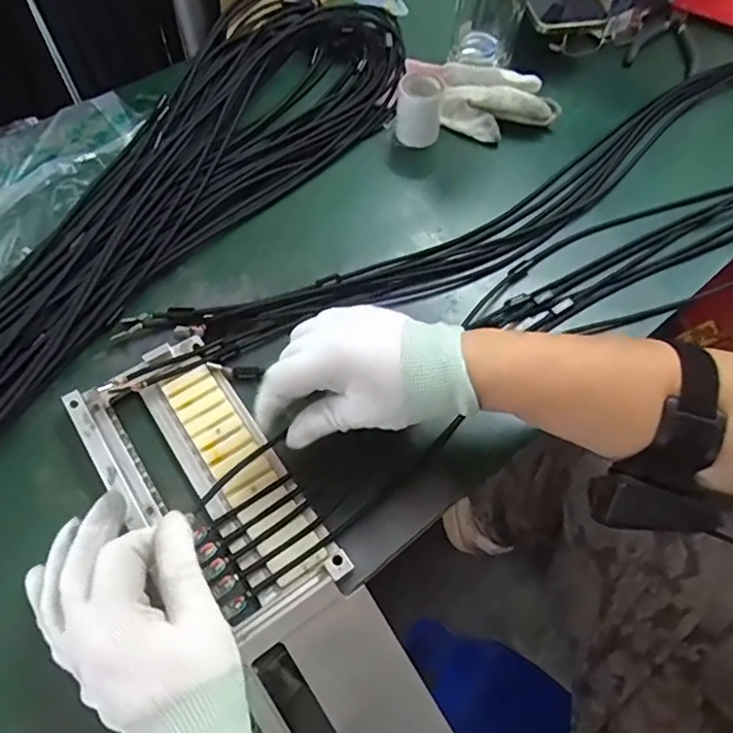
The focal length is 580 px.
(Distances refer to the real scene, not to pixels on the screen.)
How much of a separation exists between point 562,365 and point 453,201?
0.24 m

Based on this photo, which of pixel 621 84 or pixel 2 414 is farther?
pixel 621 84

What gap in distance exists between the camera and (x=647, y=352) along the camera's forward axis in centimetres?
33.9

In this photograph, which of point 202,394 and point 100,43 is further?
point 100,43

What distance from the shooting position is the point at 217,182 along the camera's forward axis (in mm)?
492

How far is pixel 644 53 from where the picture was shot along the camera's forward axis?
62.2cm

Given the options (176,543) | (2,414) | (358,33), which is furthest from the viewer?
(358,33)

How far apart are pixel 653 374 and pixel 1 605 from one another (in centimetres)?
40.3

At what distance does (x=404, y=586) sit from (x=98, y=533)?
0.77 meters

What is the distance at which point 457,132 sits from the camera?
1.805 feet

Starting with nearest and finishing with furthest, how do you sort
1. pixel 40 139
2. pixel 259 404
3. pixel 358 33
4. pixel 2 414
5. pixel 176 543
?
pixel 176 543 → pixel 259 404 → pixel 2 414 → pixel 40 139 → pixel 358 33

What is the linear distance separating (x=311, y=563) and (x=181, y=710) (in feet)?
0.34

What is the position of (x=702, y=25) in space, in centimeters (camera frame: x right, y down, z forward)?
(36.4, -36.9, 62.4)

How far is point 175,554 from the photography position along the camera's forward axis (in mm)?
303

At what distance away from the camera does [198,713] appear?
269mm

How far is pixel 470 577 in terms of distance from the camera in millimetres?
985

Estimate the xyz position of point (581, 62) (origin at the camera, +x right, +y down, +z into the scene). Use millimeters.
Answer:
(213, -301, 571)

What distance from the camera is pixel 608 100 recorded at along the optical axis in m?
0.57

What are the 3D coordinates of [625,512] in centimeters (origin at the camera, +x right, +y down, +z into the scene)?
(15.1, 8.5, 33.7)

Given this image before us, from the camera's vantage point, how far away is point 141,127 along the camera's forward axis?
52.4 centimetres

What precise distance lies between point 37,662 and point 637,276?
0.50 metres

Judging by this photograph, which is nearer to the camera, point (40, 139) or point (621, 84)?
point (40, 139)

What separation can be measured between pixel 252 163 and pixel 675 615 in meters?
0.48
